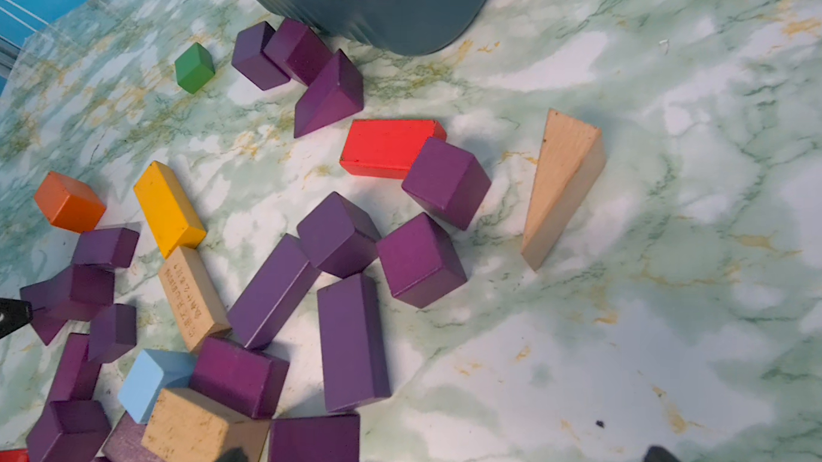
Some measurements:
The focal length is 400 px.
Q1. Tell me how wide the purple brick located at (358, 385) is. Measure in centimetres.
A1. The breadth of the purple brick located at (358, 385) is about 3.2 cm.

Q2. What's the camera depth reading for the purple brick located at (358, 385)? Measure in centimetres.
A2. Along the camera's viewing axis, the purple brick located at (358, 385) is 19.1 cm out.

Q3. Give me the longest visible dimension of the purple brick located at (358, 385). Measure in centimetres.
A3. The longest measurement of the purple brick located at (358, 385) is around 6.0 cm.

